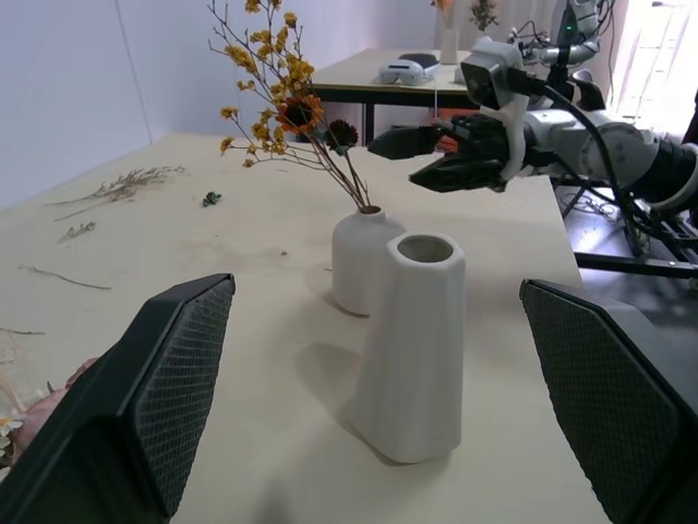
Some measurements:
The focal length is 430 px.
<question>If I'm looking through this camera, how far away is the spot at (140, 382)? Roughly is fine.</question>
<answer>It's 0.06 m away.</answer>
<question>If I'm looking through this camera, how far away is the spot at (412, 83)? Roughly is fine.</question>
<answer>It's 1.17 m away.</answer>
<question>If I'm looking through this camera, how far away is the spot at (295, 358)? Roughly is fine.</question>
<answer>It's 0.36 m away.</answer>
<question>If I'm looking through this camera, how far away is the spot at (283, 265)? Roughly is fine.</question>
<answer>It's 0.48 m away.</answer>
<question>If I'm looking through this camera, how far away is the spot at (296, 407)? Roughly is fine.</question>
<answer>It's 0.31 m away.</answer>
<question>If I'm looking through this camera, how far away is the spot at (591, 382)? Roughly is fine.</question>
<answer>It's 0.07 m away.</answer>
